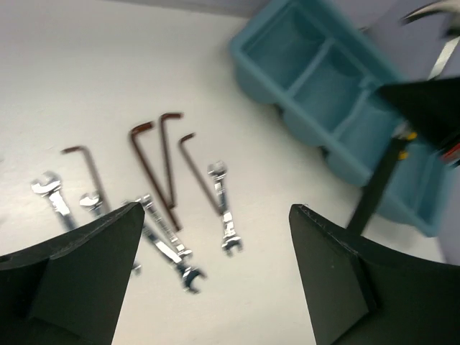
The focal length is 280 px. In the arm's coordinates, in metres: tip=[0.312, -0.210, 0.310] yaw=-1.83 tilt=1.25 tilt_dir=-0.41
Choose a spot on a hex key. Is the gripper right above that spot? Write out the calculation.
Hex key: pixel (187, 157)
Spot straight below the gripper: (143, 250)
Gap right in the picture ≈ 0.057 m
Gap up in the picture ≈ 0.149 m
Picture right, in the arm's axes = (cos(yaw), sin(yaw)) = (cos(-1.83), sin(-1.83)) = (-0.256, -0.967)
Picture up, in the arm's axes = (-sin(yaw), cos(yaw)) = (0.967, -0.256)
Move = gap right × picture right + gap up × picture up = 0.057 × (-0.256, -0.967) + 0.149 × (0.967, -0.256) = (0.129, -0.093) m
Target = tip + move = (0.312, -0.210) + (0.129, -0.093) = (0.441, -0.303) m
Distance to move = √(0.129² + (-0.093)²) = 0.159 m
Lined up (within 0.02 m)? 0.159 ≥ 0.02, so no
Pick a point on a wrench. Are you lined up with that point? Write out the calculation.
Wrench: pixel (147, 201)
Spot straight below the gripper: (143, 250)
Gap right in the picture ≈ -0.001 m
Gap up in the picture ≈ 0.071 m
Picture right, in the arm's axes = (cos(yaw), sin(yaw)) = (cos(-1.83), sin(-1.83)) = (-0.256, -0.967)
Picture up, in the arm's axes = (-sin(yaw), cos(yaw)) = (0.967, -0.256)
Move = gap right × picture right + gap up × picture up = -0.001 × (-0.256, -0.967) + 0.071 × (0.967, -0.256) = (0.069, -0.017) m
Target = tip + move = (0.312, -0.210) + (0.069, -0.017) = (0.381, -0.227) m
Distance to move = √(0.069² + (-0.017)²) = 0.071 m
Lined up (within 0.02 m)? 0.071 ≥ 0.02, so no
